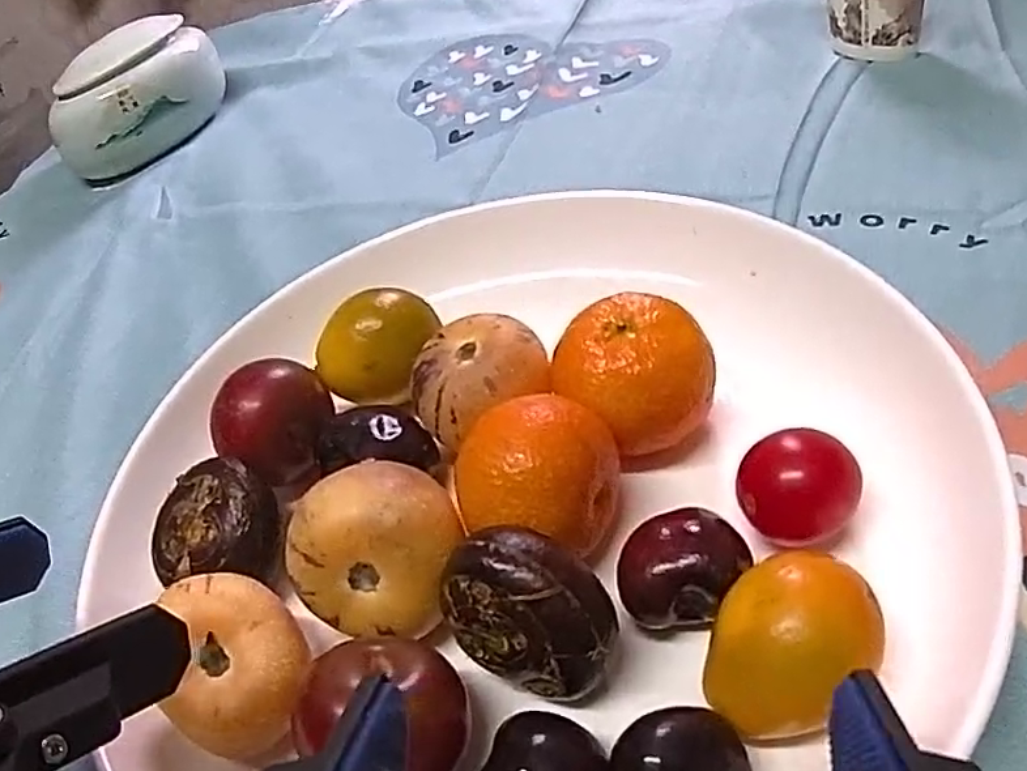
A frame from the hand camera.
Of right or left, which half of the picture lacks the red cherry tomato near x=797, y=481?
left
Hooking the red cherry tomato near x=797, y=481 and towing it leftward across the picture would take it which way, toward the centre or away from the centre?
toward the centre
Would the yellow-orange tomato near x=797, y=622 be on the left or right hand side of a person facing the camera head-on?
left
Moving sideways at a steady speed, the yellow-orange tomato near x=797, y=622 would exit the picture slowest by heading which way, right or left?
left
